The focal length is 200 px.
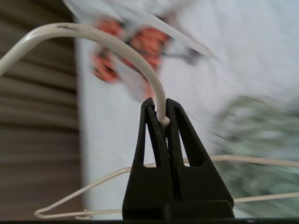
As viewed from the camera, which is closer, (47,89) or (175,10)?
(175,10)

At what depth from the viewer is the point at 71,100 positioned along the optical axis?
159.6 cm

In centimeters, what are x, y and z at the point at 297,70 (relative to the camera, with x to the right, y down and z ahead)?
(32.1, -9.0, 43.1)

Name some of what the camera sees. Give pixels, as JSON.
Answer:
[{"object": "hanger", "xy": [121, 47]}]

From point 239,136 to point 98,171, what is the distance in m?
0.587

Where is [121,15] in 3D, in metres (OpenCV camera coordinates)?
(-0.108, -0.368, 0.753)

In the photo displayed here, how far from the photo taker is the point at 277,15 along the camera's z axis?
0.475 m

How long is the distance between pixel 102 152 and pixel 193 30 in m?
0.565

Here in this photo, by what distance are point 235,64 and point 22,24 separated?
5.209 feet

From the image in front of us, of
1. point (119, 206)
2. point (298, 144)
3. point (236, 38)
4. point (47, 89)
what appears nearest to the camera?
point (298, 144)

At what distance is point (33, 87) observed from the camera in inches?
55.56

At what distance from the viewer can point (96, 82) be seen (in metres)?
0.911

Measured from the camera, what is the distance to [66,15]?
1.699 metres

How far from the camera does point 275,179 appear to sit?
386mm

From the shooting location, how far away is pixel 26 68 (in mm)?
1398

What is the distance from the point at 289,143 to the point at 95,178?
0.692 m

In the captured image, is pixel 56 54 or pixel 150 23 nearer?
pixel 150 23

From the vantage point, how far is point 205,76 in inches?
22.84
